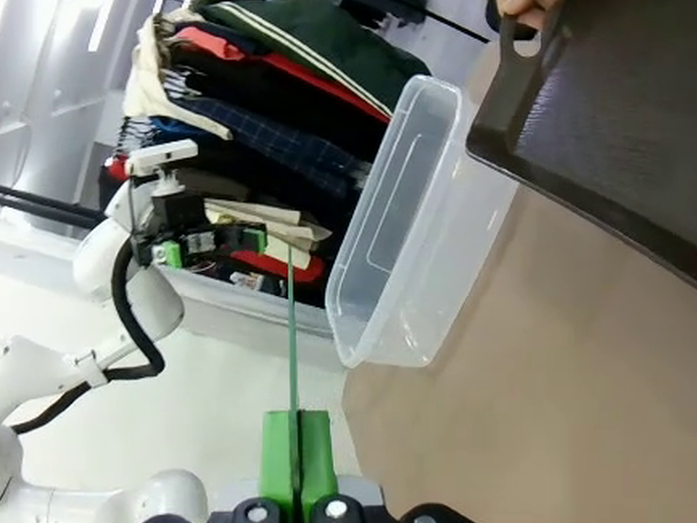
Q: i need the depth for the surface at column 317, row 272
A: 203.6 centimeters
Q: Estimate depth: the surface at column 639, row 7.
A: 36.9 centimeters
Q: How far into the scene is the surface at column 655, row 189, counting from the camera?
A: 32.5 centimeters
